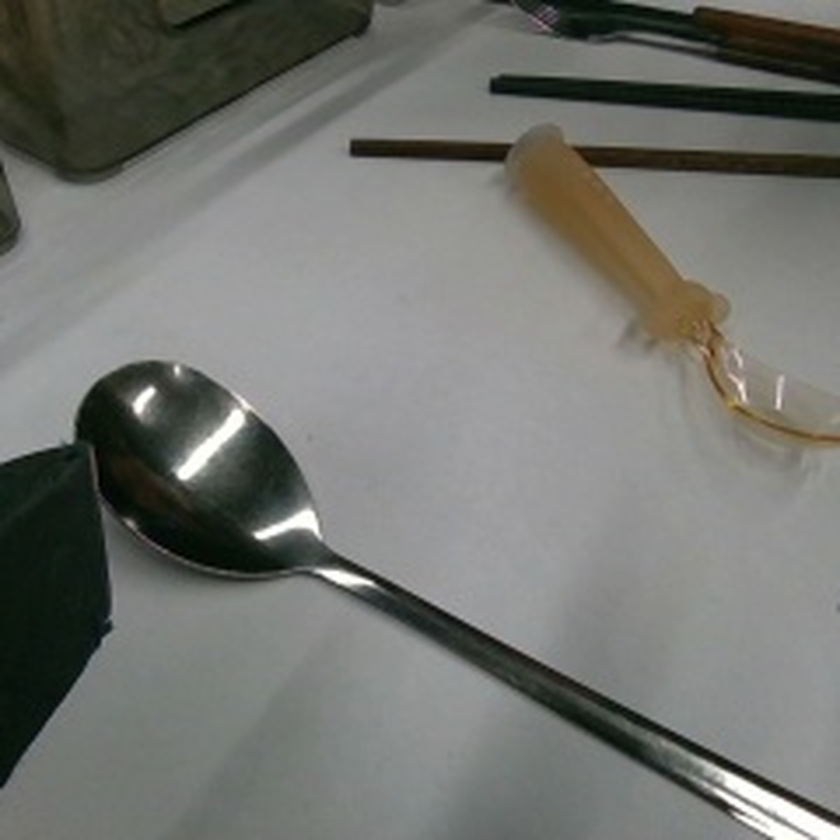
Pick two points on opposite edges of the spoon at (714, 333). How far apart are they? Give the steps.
Actual size: about 12.3 cm
Endpoints: (512, 151), (837, 444)
Size in the image = sqrt((837 - 512)^2 + (444 - 151)^2) = 438 px
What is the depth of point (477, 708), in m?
0.134
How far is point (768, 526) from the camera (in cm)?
16.6
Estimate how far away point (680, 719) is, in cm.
13.7
